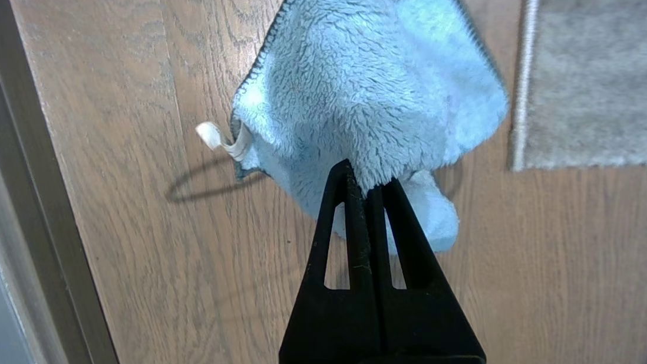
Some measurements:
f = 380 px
> Tell me the distance from the camera to the surface at [158, 59]. Report lengths in m.
approximately 0.312 metres
> Figure out the depth difference between the surface at [111, 303] and the closer cloth @ [362, 85]
Report lengths in m. It may not be in the frame, in which case answer "absent".
approximately 0.260 metres
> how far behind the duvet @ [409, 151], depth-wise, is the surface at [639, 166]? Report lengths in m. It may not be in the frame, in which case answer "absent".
absent
